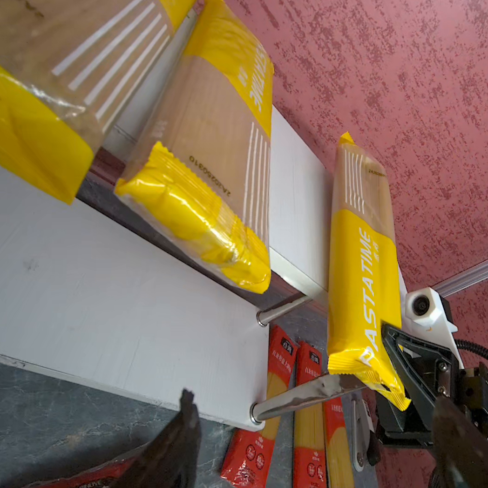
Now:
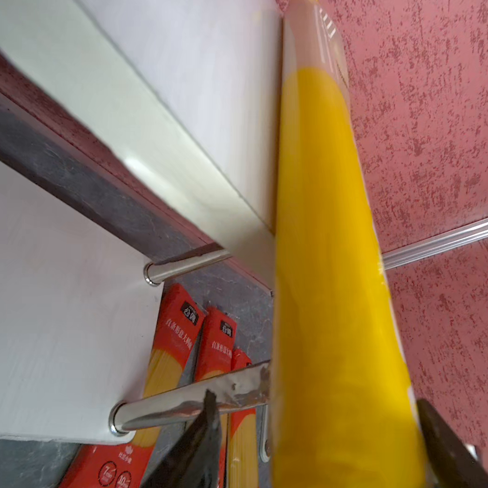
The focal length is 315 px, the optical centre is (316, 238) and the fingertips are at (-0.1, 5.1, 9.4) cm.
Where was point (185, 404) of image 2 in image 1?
[294, 400]
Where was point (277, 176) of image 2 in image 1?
[325, 268]
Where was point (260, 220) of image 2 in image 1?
[322, 288]
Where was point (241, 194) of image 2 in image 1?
[312, 279]
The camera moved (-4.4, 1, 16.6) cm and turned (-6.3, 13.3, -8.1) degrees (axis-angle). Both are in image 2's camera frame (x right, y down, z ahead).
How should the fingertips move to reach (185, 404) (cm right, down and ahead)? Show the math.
Match in image 1: (294, 400)
Lens distortion: small, but non-square pixels can throw off triangulation
Depth ≈ 30.0 cm
Right of the camera ≈ -12.5 cm
Down from the camera ≈ 14.8 cm
From the fingertips = (right, down, depth) − fingertips = (-12.5, 14.8, 30.0) − (-0.1, 5.1, 9.4) = (-12.4, 9.7, 20.6) cm
Between the fingers? no
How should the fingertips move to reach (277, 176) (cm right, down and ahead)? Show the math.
Match in image 1: (325, 268)
Lens distortion: small, but non-square pixels can throw off triangulation
Depth ≈ 10.5 cm
Right of the camera ≈ -1.3 cm
Down from the camera ≈ -1.9 cm
From the fingertips = (right, down, depth) − fingertips = (-1.3, -1.9, 10.5) − (-0.1, 5.1, 9.4) = (-1.2, -7.0, 1.1) cm
Between the fingers? no
